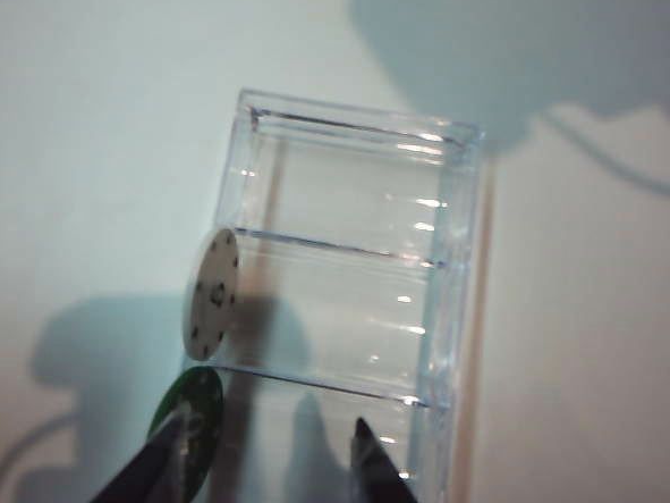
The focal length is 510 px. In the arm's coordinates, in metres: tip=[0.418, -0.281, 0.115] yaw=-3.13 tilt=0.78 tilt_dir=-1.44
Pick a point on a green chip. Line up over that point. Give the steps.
Green chip: pixel (197, 388)
Where the gripper would land: (309, 411)
Error right in the image ≈ -0.028 m
Error up in the image ≈ 0.007 m
Image right, in the arm's axes = (cos(yaw), sin(yaw)) = (cos(-3.13), sin(-3.13)) = (-1.000, -0.012)
Image up, in the arm's axes = (-sin(yaw), cos(yaw)) = (0.012, -1.000)
Move = error right × image right + error up × image up = -0.028 × (-1.000, -0.012) + 0.007 × (0.012, -1.000) = (0.028, -0.007) m
Target = tip + move = (0.418, -0.281) + (0.028, -0.007) = (0.446, -0.288) m
Distance to move = √(0.028² + (-0.007)²) = 0.029 m
Lined up already (within 0.02 m)? 0.029 ≥ 0.02, so no
